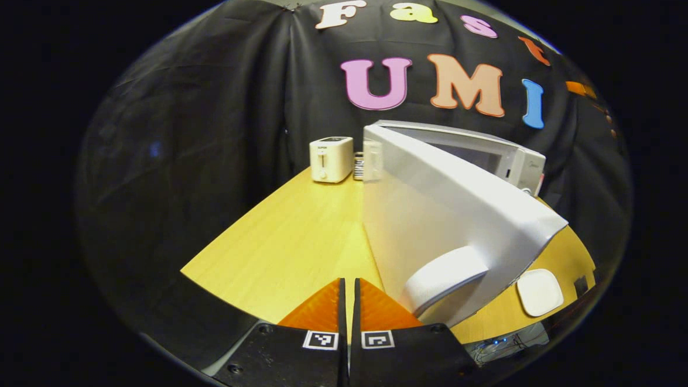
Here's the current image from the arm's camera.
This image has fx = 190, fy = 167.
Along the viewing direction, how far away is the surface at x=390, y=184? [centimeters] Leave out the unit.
21.7
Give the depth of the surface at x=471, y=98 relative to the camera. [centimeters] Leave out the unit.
53.0
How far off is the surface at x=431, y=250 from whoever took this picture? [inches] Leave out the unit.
5.0
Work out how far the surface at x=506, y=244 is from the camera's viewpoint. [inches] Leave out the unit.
2.4
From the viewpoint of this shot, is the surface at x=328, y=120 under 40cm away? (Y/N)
N
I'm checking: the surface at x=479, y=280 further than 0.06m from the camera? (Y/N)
Y
